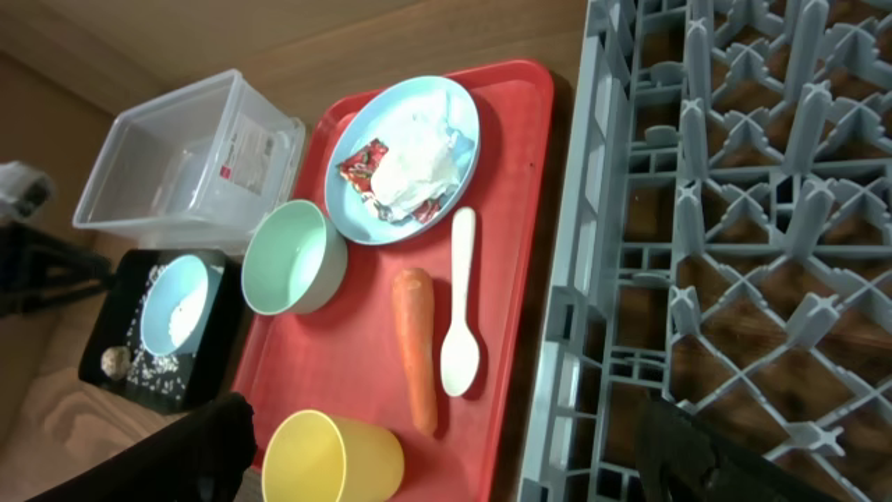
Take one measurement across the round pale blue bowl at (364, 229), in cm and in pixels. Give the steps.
Actual span ≈ 18.3 cm
Edge pixels: (352, 240), (456, 83)
Apparent span = √((456 - 352)² + (240 - 83)²) = 188 px
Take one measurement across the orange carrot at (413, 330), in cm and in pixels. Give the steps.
Actual span ≈ 12.2 cm
Edge pixels: (411, 269), (417, 428)
Apparent span = √((417 - 411)² + (428 - 269)²) = 159 px
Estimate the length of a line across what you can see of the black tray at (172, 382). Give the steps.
Actual span ≈ 20.7 cm
Edge pixels: (138, 403), (200, 249)
Apparent span = √((200 - 138)² + (403 - 249)²) = 166 px
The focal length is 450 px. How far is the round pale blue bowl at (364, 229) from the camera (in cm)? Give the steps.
Depth = focal length · actual span / apparent span = 450 · 18.3 / 188 = 43.8 cm
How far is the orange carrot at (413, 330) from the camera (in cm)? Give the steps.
Depth = focal length · actual span / apparent span = 450 · 12.2 / 159 = 34.5 cm
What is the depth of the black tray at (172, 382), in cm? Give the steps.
Depth = focal length · actual span / apparent span = 450 · 20.7 / 166 = 56.1 cm
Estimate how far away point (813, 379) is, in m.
0.245
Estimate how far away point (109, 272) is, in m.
0.413
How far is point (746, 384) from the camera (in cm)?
23.9
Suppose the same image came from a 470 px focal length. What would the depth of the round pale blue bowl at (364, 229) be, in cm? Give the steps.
Depth = focal length · actual span / apparent span = 470 · 18.3 / 188 = 45.8 cm
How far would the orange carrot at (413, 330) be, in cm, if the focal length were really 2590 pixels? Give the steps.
Depth = focal length · actual span / apparent span = 2590 · 12.2 / 159 = 198.7 cm
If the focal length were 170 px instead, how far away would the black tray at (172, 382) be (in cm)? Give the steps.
Depth = focal length · actual span / apparent span = 170 · 20.7 / 166 = 21.2 cm
